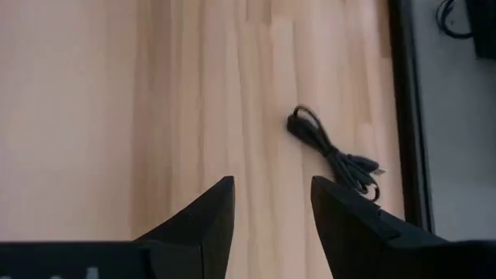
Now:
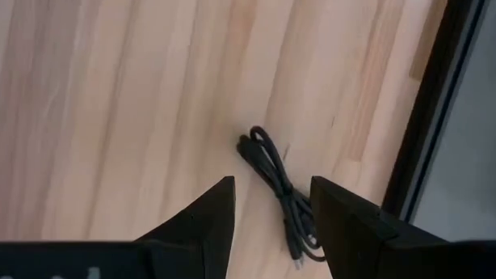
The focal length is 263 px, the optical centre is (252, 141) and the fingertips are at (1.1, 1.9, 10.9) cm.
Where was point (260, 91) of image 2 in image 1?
[289, 83]
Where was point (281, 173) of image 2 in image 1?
[325, 136]
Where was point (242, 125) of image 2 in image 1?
[285, 109]
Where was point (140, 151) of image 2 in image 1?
[224, 139]
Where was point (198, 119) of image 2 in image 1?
[255, 110]
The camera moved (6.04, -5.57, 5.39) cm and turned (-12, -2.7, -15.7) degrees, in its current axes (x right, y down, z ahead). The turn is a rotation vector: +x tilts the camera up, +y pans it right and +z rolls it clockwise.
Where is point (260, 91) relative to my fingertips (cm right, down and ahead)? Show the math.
Same point in image 1: (289, 83)
Lens distortion: small
Corrected for the turn = (289, 83) rotated by (12, 2.7, 15.7) degrees = (328, 37)
Shift in x = 328 − 260 = 68 px
Pixels from centre = 328 − 252 = 76 px
Depth = (focal length × move right − pixels from centre × move ahead) / shift = (263 × 6.04 − 76 × 5.39) / 68 = (1588.52 − 409.64) / 68 = 1178.88 / 68 = 17.3 cm
Right of the camera = (x − centre x) × depth / focal length = (260 − 252) × 17.3 / 263 = 0.5 cm
Down from the camera = (y − centre y) × depth / focal length = (91 − 141) × 17.3 / 263 = -3.3 cm
Offset = (right, down, depth) − fingertips = (0.5, -3.3, 17.3) − (1.1, 1.9, 10.9) = (-0.6, -5.2, 6.4) cm
Between the fingers? no
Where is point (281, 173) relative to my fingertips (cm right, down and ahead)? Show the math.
Same point in image 1: (325, 136)
Lens distortion: small
Corrected for the turn = (325, 136) rotated by (12, 2.7, 15.7) degrees = (346, 103)
Shift in y = 103 − 173 = -70 px
Pixels from centre = 103 − 141 = -38 px
Depth = (focal length × move down − pixels from centre × move ahead) / shift = (263 × (-5.57) − (-38) × 5.39) / (-70) = (-1464.91 − (-204.82)) / (-70) = -1260.09 / (-70) = 18.0 cm
Right of the camera = (x − centre x) × depth / focal length = (281 − 252) × 18.0 / 263 = 2.0 cm
Down from the camera = (y − centre y) × depth / focal length = (173 − 141) × 18.0 / 263 = 2.2 cm
Offset = (right, down, depth) − fingertips = (2.0, 2.2, 18.0) − (1.1, 1.9, 10.9) = (0.9, 0.3, 7.1) cm
Between the fingers? no
